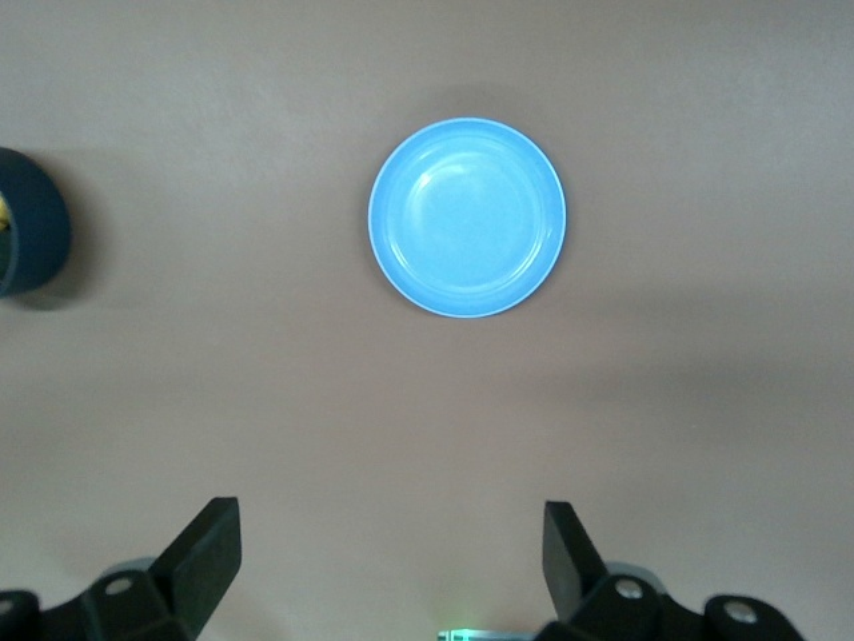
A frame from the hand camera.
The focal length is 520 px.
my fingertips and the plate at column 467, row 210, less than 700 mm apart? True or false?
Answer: True.
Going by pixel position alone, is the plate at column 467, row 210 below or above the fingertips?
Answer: Above.
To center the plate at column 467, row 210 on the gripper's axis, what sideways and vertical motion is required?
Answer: 53 mm right, then 131 mm up.
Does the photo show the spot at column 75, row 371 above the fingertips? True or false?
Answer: True.
